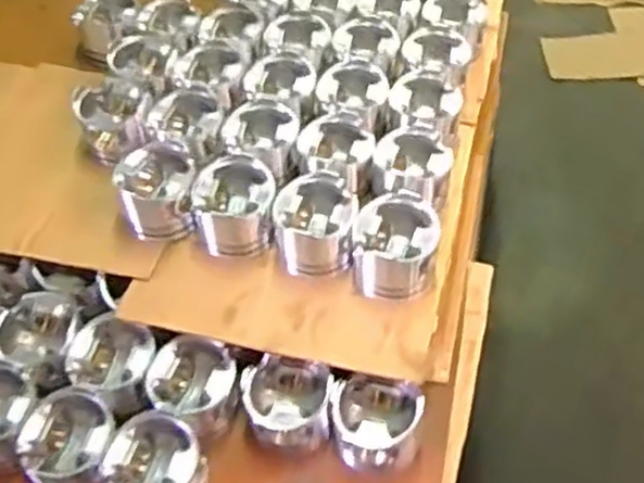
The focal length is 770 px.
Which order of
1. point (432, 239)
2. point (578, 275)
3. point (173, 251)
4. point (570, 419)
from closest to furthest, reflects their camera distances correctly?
point (432, 239)
point (173, 251)
point (570, 419)
point (578, 275)

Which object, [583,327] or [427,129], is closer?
[427,129]

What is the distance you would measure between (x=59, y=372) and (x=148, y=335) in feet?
0.402

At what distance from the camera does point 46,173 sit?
4.039ft

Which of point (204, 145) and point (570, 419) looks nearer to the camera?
point (204, 145)

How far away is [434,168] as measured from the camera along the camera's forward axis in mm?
1071

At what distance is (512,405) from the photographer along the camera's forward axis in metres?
1.628

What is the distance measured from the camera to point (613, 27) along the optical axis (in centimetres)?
223.2

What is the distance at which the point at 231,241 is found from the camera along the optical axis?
3.566 feet

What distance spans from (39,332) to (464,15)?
0.850 metres

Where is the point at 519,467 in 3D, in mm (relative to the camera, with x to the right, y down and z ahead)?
(402, 457, 1577)

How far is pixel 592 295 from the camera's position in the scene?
5.546ft

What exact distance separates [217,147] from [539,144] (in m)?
1.200

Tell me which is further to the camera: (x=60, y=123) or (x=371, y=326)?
(x=60, y=123)

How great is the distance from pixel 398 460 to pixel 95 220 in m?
0.562

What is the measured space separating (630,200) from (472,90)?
795mm

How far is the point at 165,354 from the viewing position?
1.048m

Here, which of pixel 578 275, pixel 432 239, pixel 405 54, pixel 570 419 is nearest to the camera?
pixel 432 239

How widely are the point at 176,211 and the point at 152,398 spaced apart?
0.820 feet

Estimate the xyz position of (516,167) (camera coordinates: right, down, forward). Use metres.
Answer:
(0.515, -0.195, 2.005)

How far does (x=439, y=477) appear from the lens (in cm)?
101.1

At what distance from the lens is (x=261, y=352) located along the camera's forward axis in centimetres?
106.6

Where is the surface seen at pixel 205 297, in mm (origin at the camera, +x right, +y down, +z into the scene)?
(-156, 75, 1061)
